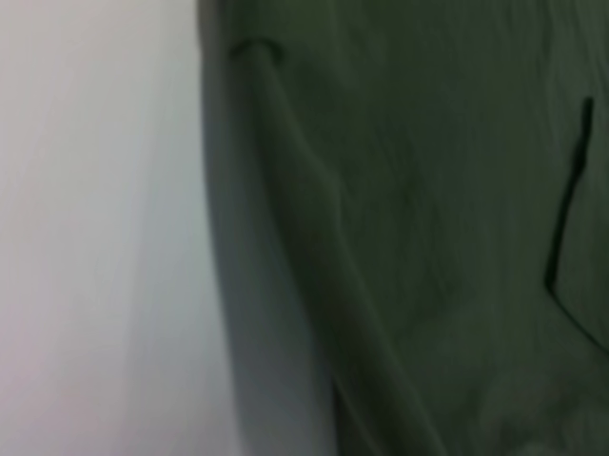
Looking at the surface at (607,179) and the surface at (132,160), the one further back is the surface at (607,179).
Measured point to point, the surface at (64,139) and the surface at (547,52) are 37.0 cm apart.
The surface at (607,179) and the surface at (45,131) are 46.4 cm apart.
